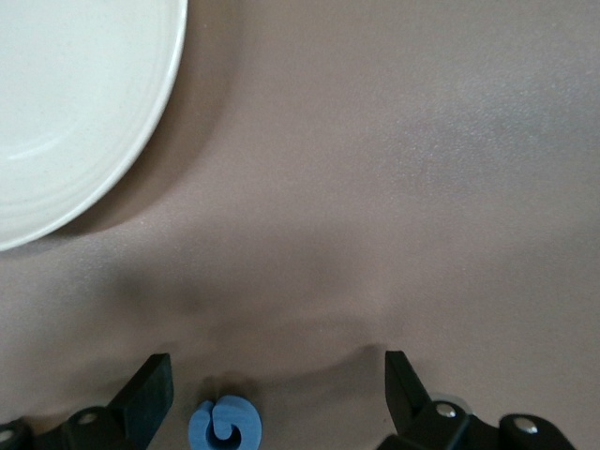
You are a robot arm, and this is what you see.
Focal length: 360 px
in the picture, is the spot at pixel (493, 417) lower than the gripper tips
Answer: yes
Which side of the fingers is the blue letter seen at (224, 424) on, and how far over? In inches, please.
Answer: 0.9 in to the left
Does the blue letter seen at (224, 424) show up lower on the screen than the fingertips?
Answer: yes
